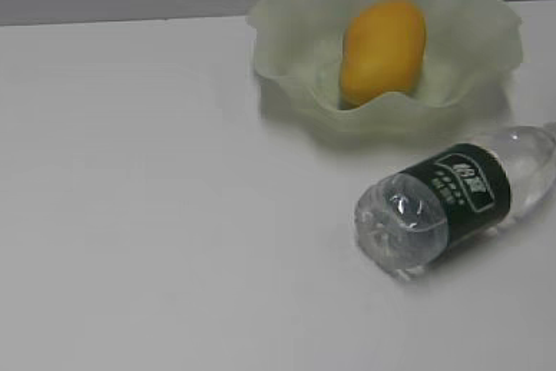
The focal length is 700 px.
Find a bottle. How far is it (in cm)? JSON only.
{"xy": [480, 185], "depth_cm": 42.3}
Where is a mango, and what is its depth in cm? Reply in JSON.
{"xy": [384, 39], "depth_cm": 53.7}
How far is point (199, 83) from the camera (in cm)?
60.8
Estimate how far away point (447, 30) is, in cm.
59.7
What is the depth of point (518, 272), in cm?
44.5
